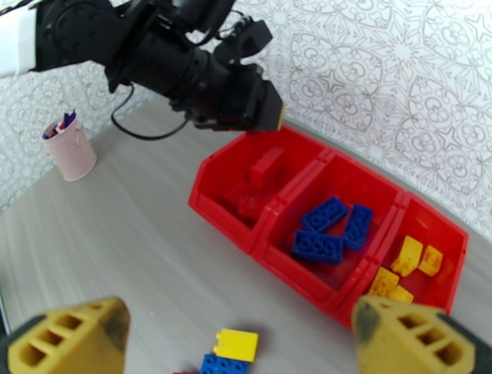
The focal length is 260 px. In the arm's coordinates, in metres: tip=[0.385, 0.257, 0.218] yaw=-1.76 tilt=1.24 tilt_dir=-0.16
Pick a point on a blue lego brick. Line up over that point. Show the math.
Blue lego brick: at (332, 211)
Going straight down, the gripper lands at: (259, 359)
Gap right in the picture ≈ 0.109 m
Gap up in the picture ≈ 0.188 m
Picture right, in the arm's axes = (cos(yaw), sin(yaw)) = (cos(-1.76), sin(-1.76)) = (-0.188, -0.982)
Picture up, in the arm's axes = (-sin(yaw), cos(yaw)) = (0.982, -0.188)
Move = gap right × picture right + gap up × picture up = 0.109 × (-0.188, -0.982) + 0.188 × (0.982, -0.188) = (0.164, -0.142) m
New position = tip + move = (0.385, 0.257) + (0.164, -0.142) = (0.549, 0.115) m
Length of the move = √(0.164² + (-0.142)²) = 0.217 m
Lined up to begin with (within 0.02 m)? 0.217 ≥ 0.02, so no
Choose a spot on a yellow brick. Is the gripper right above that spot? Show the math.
Yellow brick: at (236, 344)
Going straight down, the gripper lands at: (259, 359)
Gap right in the picture ≈ -0.023 m
Gap up in the picture ≈ 0.015 m
Picture right, in the arm's axes = (cos(yaw), sin(yaw)) = (cos(-1.76), sin(-1.76)) = (-0.188, -0.982)
Picture up, in the arm's axes = (-sin(yaw), cos(yaw)) = (0.982, -0.188)
Move = gap right × picture right + gap up × picture up = -0.023 × (-0.188, -0.982) + 0.015 × (0.982, -0.188) = (0.019, 0.020) m
New position = tip + move = (0.385, 0.257) + (0.019, 0.020) = (0.404, 0.277) m
Length of the move = √(0.019² + 0.020²) = 0.028 m
Lined up (within 0.02 m)? 0.028 ≥ 0.02, so no
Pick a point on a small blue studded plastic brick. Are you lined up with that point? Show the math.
Small blue studded plastic brick: at (315, 247)
Going straight down, the gripper lands at: (259, 359)
Gap right in the picture ≈ 0.076 m
Gap up in the picture ≈ 0.137 m
Picture right, in the arm's axes = (cos(yaw), sin(yaw)) = (cos(-1.76), sin(-1.76)) = (-0.188, -0.982)
Picture up, in the arm's axes = (-sin(yaw), cos(yaw)) = (0.982, -0.188)
Move = gap right × picture right + gap up × picture up = 0.076 × (-0.188, -0.982) + 0.137 × (0.982, -0.188) = (0.120, -0.100) m
New position = tip + move = (0.385, 0.257) + (0.120, -0.100) = (0.505, 0.157) m
Length of the move = √(0.120² + (-0.100)²) = 0.156 m
Lined up (within 0.02 m)? 0.156 ≥ 0.02, so no
